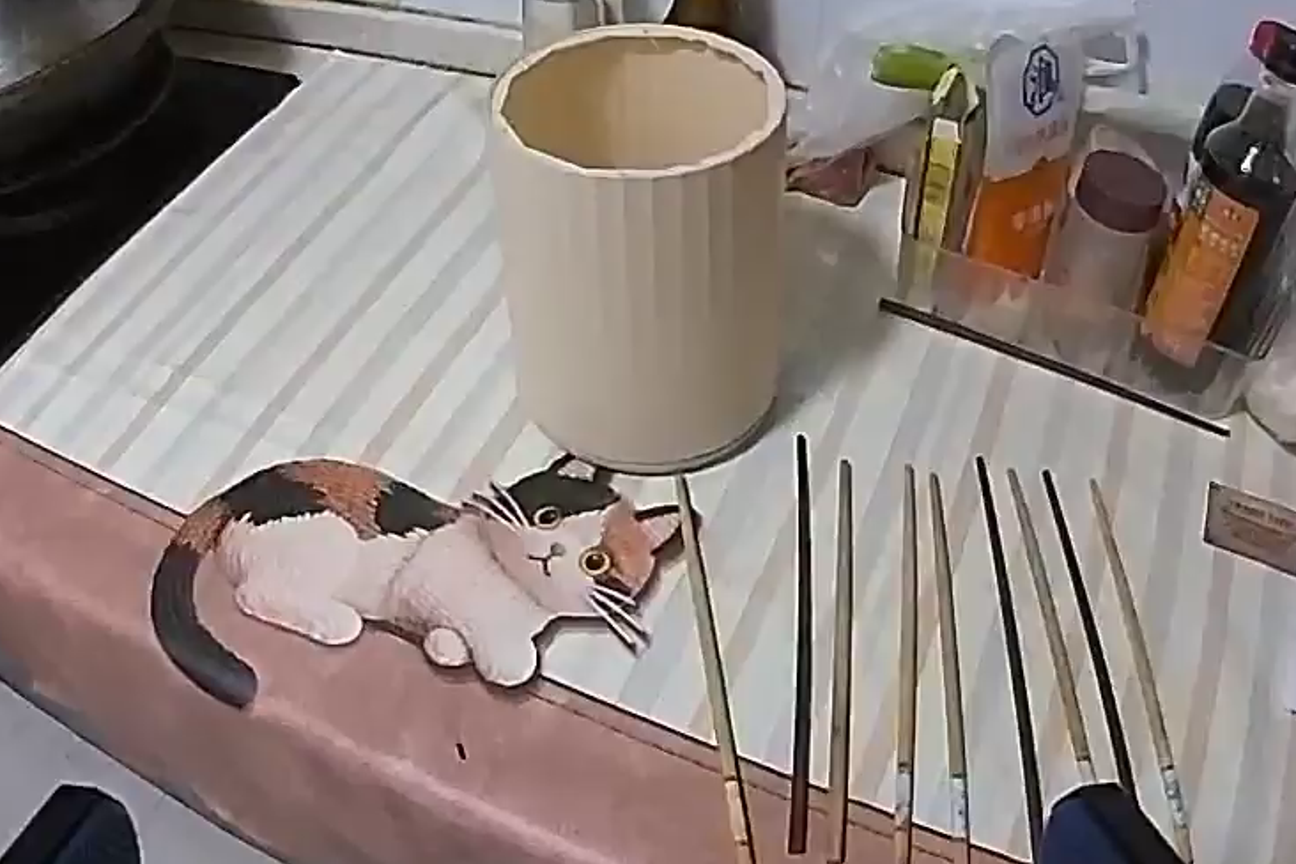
1. Is the width of the beige utensil holder at (x=643, y=137) greater than 10 centimetres? Return a boolean.
true
2. Does the wok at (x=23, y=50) need moving right or left to be centred horizontally in the frame?
right
3. The wok stays put; if you carried the beige utensil holder at (x=643, y=137) there, would you move it right or left across the image?
left
4. Say right or left: which way should the dark chopstick at (x=978, y=464) move to be centred horizontally in this photo?
left
5. Looking at the picture, would you say the wok is left or right of the light wooden chopstick at (x=712, y=648)?
left
6. Up or down in the image: which way must the light wooden chopstick at (x=712, y=648) move to reach the dark chopstick at (x=978, y=464)?
up
